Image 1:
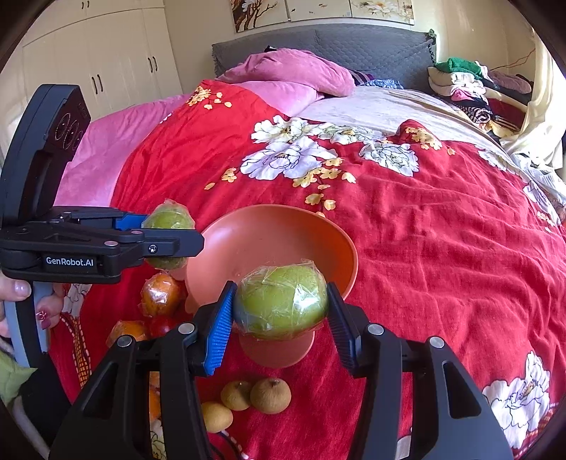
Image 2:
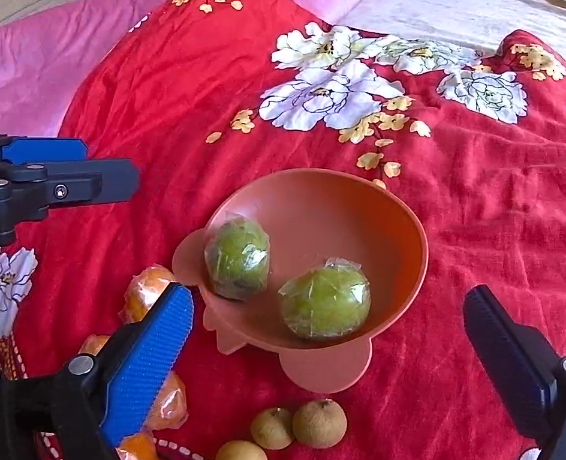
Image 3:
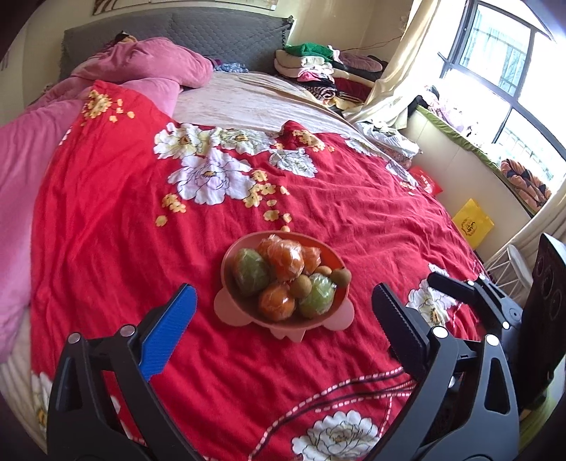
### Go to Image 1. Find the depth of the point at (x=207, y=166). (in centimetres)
37.8 centimetres

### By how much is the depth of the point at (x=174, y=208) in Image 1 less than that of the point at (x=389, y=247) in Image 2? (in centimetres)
7.7 centimetres

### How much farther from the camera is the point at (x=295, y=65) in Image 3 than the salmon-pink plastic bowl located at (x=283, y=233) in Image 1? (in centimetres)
114.5 centimetres

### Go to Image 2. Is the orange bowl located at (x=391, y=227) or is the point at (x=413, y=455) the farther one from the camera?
The orange bowl located at (x=391, y=227)

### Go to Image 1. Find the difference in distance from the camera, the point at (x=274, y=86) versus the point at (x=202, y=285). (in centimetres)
37.0 centimetres

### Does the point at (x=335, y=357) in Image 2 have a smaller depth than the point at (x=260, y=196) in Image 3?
Yes

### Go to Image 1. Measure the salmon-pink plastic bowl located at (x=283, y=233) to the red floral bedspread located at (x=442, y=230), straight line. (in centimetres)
17.1 centimetres

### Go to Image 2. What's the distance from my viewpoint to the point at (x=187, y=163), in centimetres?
33.1 centimetres

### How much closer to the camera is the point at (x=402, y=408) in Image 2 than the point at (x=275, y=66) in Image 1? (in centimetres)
49.8 centimetres

